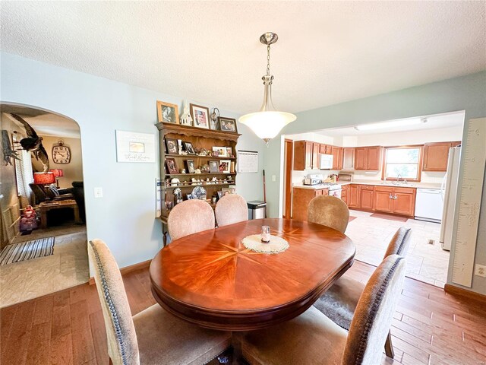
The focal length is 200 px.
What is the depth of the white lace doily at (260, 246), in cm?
157.7
